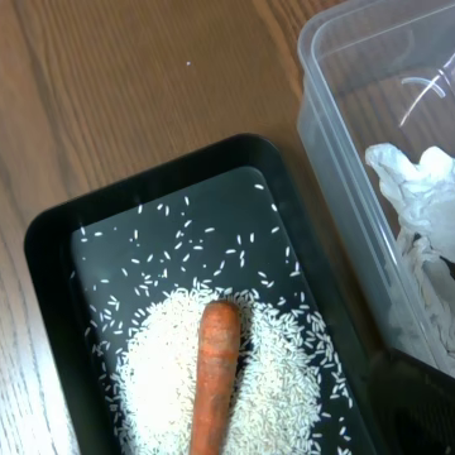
To center on the carrot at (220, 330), the arm must translate right.
To center on the black tray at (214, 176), the arm must translate right.
Along the gripper's pointing direction, the carrot lies ahead of the fingertips by 139 mm.
Looking down the gripper's axis, the fingertips are behind the black tray by 225 mm.
